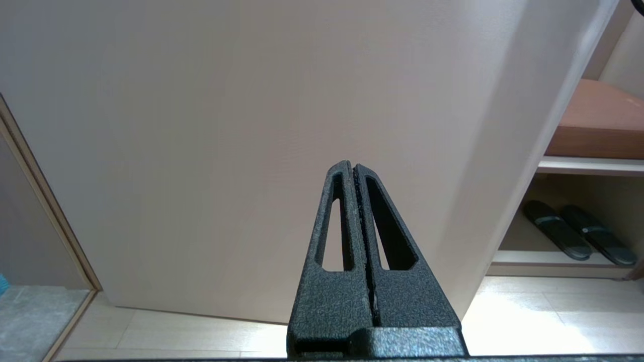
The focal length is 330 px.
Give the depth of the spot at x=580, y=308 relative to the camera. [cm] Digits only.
99.1
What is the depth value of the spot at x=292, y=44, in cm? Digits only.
47.3
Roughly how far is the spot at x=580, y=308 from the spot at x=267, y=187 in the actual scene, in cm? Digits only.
102.5
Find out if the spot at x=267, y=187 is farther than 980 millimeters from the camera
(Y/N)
N
